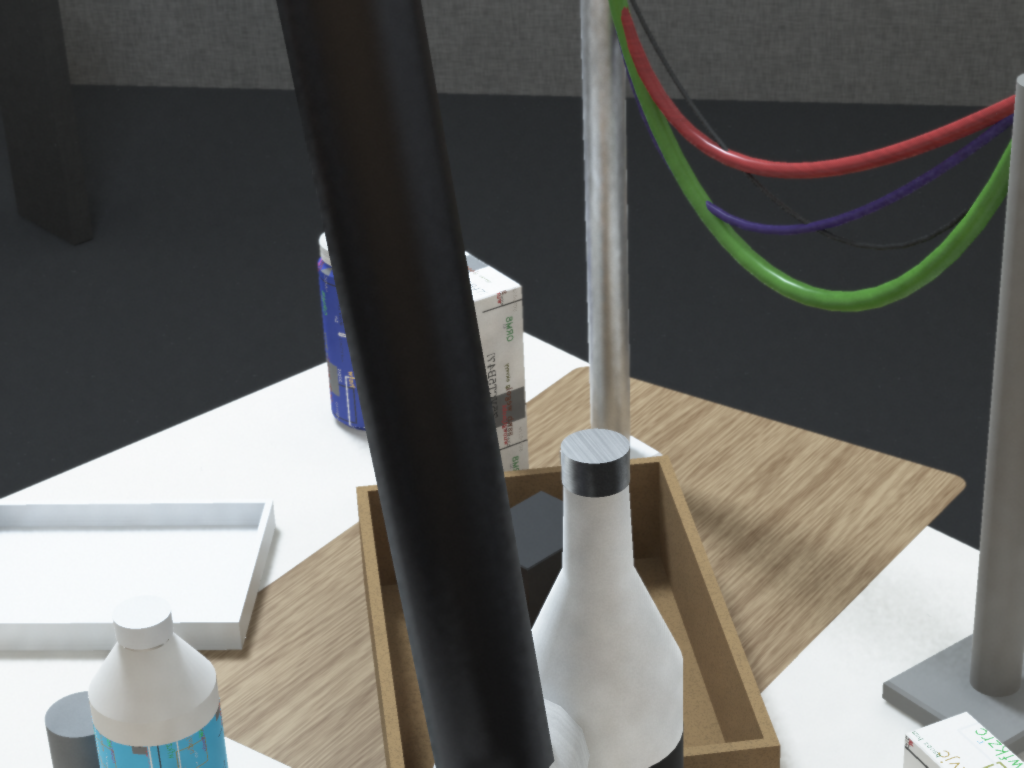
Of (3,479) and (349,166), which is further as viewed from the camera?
(3,479)

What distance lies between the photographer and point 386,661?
45.95 inches

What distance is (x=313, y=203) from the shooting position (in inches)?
152.19

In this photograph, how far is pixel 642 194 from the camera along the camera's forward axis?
384.3 centimetres

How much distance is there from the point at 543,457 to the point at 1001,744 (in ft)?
1.494

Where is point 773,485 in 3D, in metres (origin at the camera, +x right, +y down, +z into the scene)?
(0.180, 0.070, 1.457)

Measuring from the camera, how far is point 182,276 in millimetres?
3613

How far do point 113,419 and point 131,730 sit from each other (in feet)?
7.022

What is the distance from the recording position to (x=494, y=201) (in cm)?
384.1

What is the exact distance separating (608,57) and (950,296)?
7.234 feet

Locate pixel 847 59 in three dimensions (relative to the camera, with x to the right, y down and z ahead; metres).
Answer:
(0.660, -0.638, 4.159)

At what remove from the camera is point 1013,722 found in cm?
119.4

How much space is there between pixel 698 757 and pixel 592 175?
17.05 inches

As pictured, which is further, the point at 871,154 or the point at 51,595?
the point at 51,595

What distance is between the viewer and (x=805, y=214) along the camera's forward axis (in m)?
3.737

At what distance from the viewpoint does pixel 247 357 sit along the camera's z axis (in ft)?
10.958

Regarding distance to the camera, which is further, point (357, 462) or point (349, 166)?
point (357, 462)
